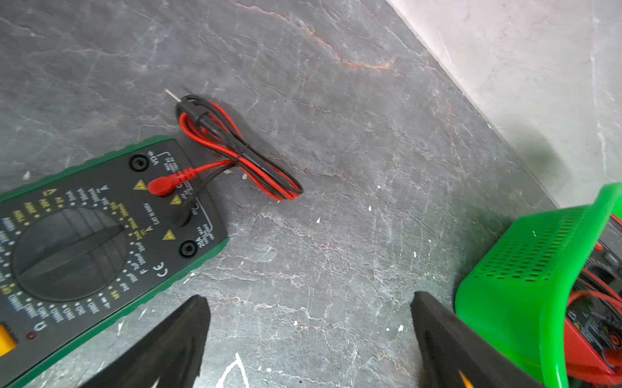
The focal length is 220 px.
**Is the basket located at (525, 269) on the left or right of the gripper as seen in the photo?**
Right

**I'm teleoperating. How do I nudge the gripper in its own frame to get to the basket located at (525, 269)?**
199 millimeters right; 68 millimeters down; 84 millimeters forward

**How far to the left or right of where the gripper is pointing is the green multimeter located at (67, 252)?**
122 millimeters left

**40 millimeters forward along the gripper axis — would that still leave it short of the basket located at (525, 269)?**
Yep

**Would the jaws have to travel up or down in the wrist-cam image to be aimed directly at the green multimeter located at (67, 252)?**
Up

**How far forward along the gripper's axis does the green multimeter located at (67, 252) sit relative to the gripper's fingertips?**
21 millimeters

